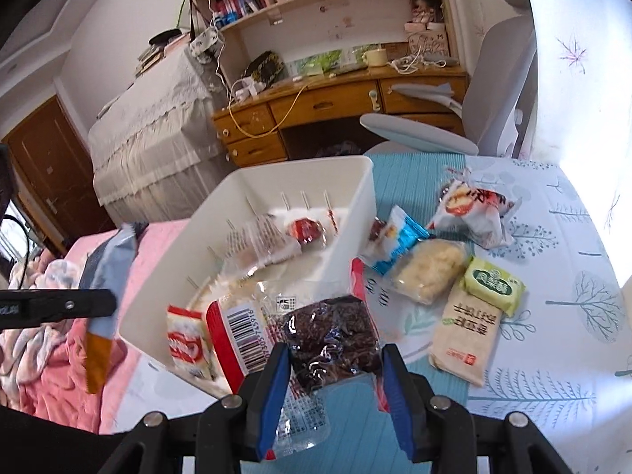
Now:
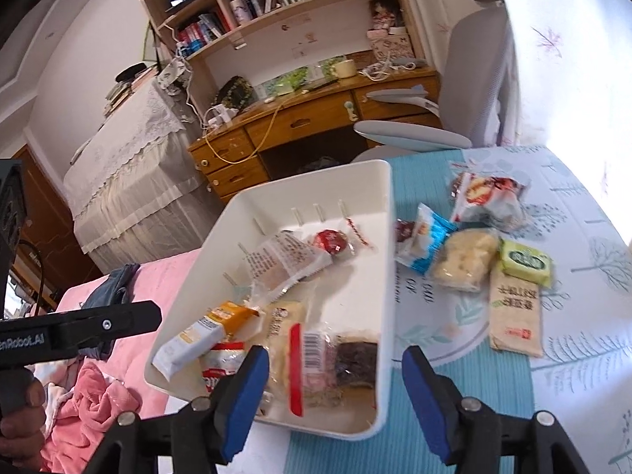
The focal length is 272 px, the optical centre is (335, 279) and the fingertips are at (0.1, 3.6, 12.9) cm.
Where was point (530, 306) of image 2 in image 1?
[484, 331]
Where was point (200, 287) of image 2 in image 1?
[182, 257]
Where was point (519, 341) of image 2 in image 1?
[460, 365]
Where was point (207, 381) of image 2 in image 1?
[171, 342]
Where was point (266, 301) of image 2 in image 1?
[235, 279]
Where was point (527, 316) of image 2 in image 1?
[476, 341]
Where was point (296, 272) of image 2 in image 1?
[265, 257]
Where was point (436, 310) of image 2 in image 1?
[388, 314]
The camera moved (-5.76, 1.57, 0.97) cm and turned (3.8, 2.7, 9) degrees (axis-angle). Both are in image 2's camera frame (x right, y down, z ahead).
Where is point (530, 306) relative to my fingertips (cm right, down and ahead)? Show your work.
Same point in image 1: (484, 331)
Lens distortion: too large to triangulate
Estimated depth: about 21.9 cm
Right of the camera: about 19.4 cm
Down from the camera: about 2.7 cm
Offset = (right, down, depth) - fingertips = (19.4, 2.7, 21.9) - (0.1, 3.6, 12.9) = (19.3, -0.9, 9.0) cm
Between the fingers? no
